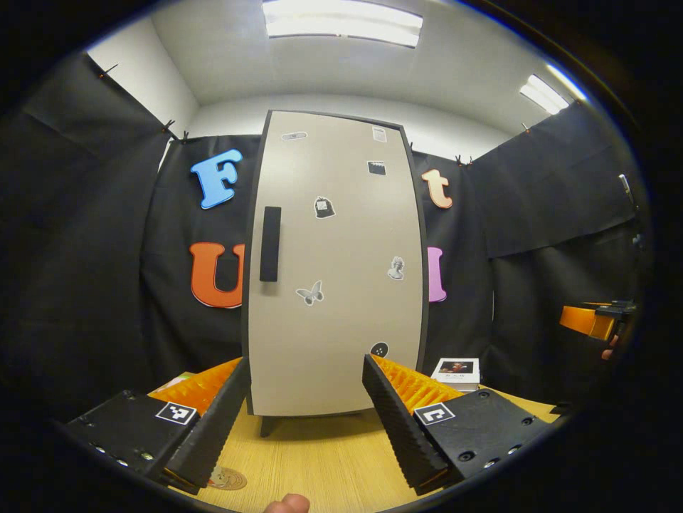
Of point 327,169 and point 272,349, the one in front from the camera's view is point 272,349.
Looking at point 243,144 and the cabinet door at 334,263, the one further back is point 243,144.
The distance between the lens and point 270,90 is 161.0 centimeters.
